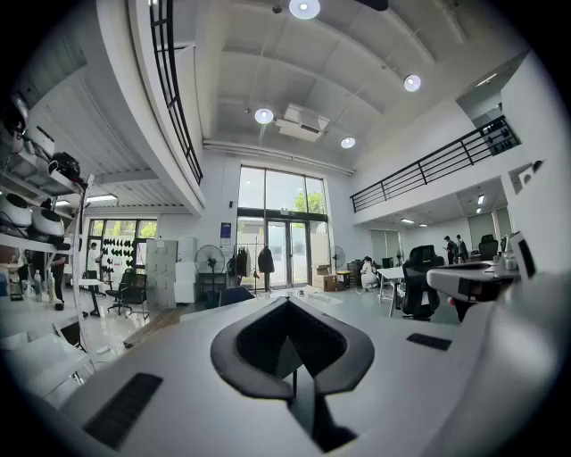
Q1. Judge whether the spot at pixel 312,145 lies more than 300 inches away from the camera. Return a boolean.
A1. False

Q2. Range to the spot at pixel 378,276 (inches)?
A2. ~143.6 inches.

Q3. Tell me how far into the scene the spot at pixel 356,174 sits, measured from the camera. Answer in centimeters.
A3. ~548.6 centimeters.

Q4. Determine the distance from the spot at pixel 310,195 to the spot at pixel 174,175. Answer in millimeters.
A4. ~4707 millimeters.

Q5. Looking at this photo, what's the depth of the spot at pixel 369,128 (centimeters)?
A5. ~411.8 centimeters.

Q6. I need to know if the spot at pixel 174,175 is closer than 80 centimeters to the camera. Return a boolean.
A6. False

